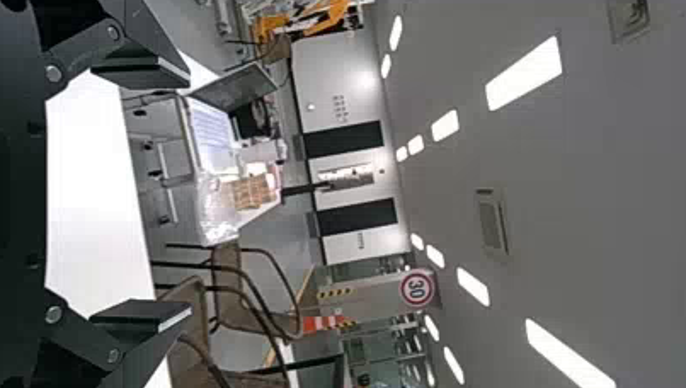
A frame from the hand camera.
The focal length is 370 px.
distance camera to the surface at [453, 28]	4.39 m
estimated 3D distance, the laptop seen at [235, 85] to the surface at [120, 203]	0.74 m
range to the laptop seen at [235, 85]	1.19 m
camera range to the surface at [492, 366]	5.16 m
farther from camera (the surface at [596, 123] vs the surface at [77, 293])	The surface at [596, 123]
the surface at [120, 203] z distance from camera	0.54 m
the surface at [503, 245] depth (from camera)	3.97 m
